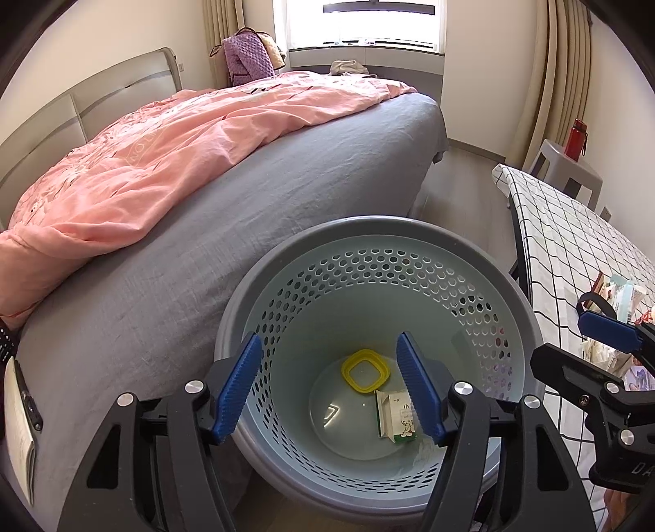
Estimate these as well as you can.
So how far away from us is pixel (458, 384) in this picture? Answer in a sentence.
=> Seen from the camera, pixel (458, 384) lies at a depth of 7.2 centimeters.
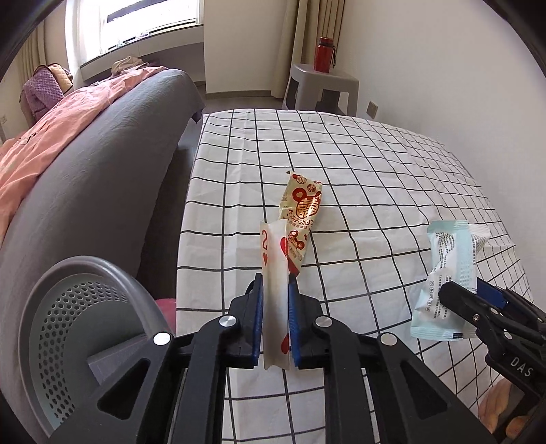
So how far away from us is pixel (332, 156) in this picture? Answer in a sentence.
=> Seen from the camera, pixel (332, 156) lies at a depth of 31.7 centimeters.
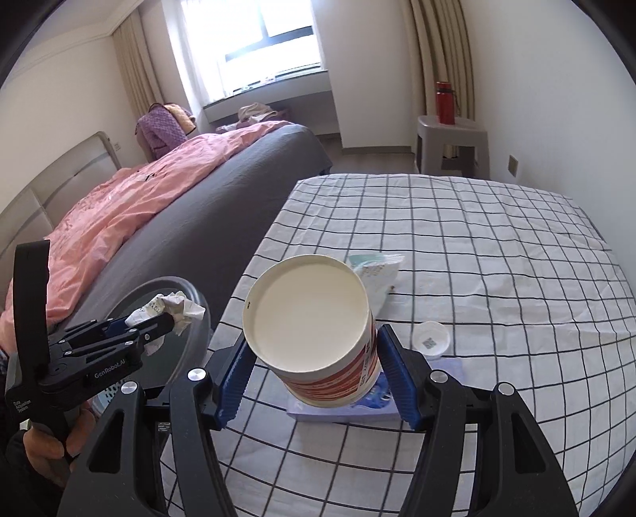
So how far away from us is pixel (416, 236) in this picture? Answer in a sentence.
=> Seen from the camera, pixel (416, 236) lies at a depth of 34.2 centimeters.
